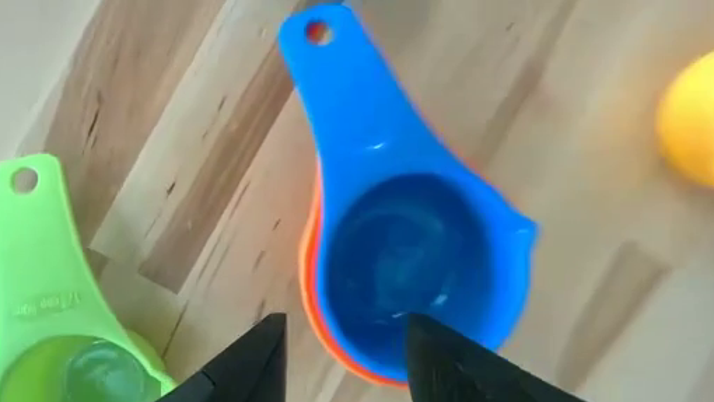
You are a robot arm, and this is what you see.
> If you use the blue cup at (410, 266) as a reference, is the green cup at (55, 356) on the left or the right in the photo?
left
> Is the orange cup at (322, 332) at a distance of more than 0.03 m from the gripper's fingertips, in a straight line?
yes
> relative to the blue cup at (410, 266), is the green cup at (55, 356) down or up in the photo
down
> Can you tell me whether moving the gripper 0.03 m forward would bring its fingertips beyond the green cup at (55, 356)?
no
